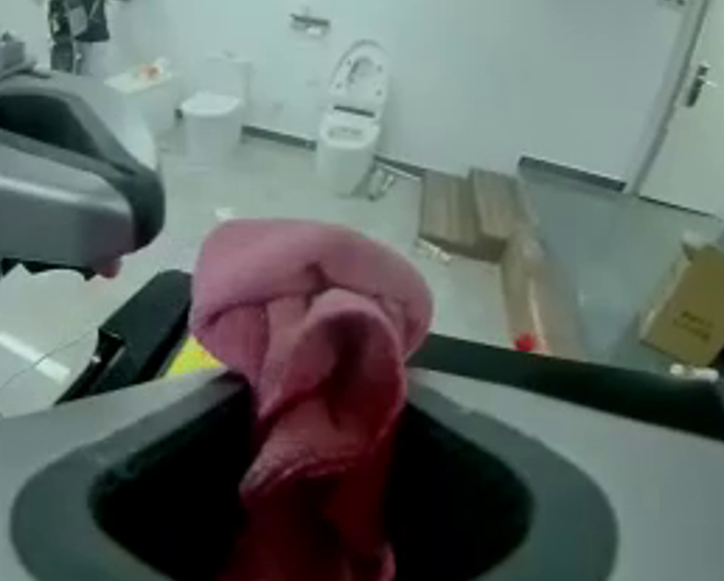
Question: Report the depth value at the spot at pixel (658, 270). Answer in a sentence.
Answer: In this image, the depth of the spot at pixel (658, 270) is roughly 2.35 m.

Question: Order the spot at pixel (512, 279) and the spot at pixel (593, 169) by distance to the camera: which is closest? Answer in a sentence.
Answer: Of the spot at pixel (512, 279) and the spot at pixel (593, 169), nearest the camera position is the spot at pixel (512, 279).

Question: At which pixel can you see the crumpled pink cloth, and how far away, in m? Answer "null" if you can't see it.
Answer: (318, 282), 0.10 m

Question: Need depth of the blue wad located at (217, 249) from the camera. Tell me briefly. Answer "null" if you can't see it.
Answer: null

